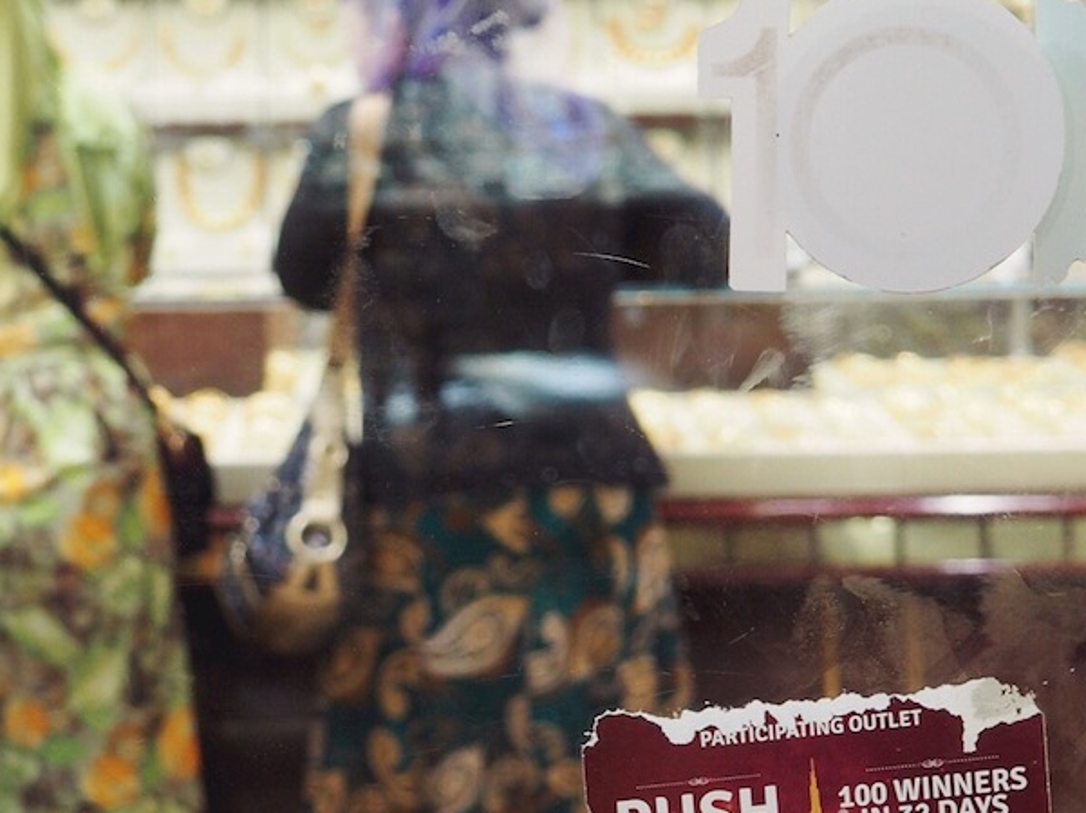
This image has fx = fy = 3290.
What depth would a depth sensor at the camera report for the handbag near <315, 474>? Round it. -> 15 ft.
